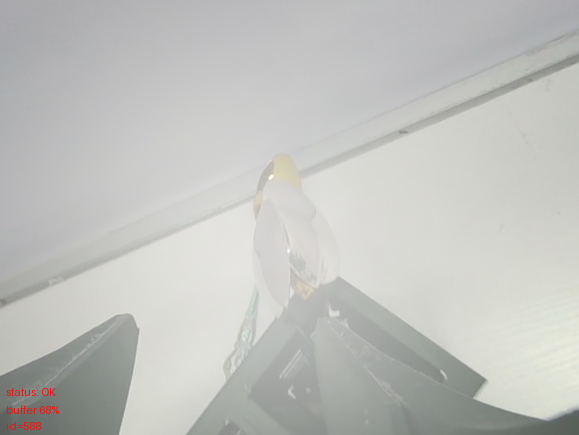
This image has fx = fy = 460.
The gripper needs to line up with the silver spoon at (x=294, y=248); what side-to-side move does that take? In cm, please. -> Right: 3 cm.
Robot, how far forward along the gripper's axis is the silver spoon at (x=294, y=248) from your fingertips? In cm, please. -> ~7 cm.
